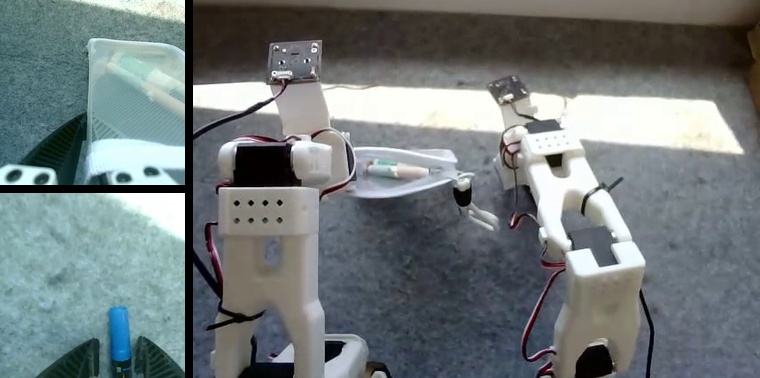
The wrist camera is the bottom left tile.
**camera to the blue cap located at (119,334) distance pls
Don't use digits.**
eleven centimetres

**How long is it, the blue cap located at (119,334)? Don't use digits.**
three centimetres

